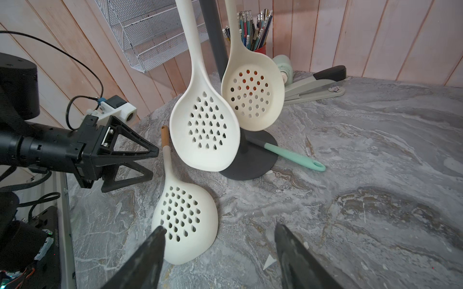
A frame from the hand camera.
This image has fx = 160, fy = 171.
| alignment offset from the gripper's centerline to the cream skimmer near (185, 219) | 6 cm left; 12 cm down. |
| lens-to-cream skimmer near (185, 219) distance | 24 cm. |
